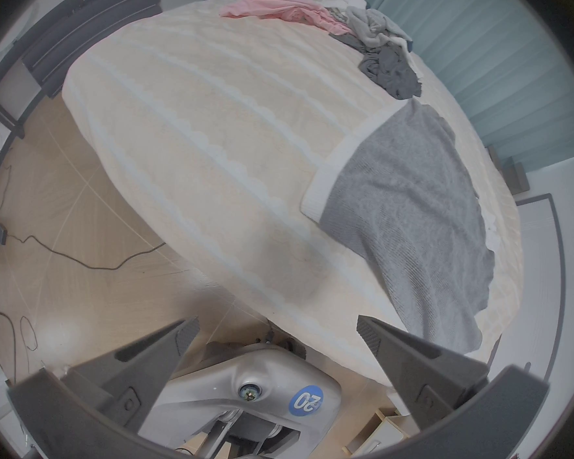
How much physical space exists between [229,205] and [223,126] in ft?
0.302

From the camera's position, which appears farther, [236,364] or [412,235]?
[236,364]

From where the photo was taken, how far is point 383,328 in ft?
0.230

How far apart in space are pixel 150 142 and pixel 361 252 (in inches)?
10.92

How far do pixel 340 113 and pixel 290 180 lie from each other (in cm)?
14.9

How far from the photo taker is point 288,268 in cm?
17.0

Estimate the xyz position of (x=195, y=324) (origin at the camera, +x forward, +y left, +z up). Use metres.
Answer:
(0.082, 0.053, -0.055)

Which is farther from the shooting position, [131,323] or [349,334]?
[131,323]

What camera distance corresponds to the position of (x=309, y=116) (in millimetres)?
200

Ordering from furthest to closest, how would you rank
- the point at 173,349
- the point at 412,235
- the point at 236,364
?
the point at 236,364, the point at 412,235, the point at 173,349

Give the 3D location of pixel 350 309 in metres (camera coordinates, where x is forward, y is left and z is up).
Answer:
(0.182, -0.076, -0.093)

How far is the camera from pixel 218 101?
0.168 meters

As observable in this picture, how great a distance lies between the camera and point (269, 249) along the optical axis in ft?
0.549

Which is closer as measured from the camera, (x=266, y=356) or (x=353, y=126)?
(x=353, y=126)

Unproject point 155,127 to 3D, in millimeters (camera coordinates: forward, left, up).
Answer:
(147, 151, 121)

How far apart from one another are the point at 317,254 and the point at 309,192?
0.067 metres

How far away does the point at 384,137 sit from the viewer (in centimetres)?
23.6

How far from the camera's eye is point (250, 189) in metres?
0.166

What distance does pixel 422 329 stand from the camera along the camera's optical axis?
20.2 centimetres

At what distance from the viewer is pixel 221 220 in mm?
162

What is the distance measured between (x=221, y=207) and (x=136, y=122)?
6.49 inches

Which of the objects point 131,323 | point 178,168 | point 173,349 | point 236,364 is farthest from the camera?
point 131,323

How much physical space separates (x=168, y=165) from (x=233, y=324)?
0.544 meters
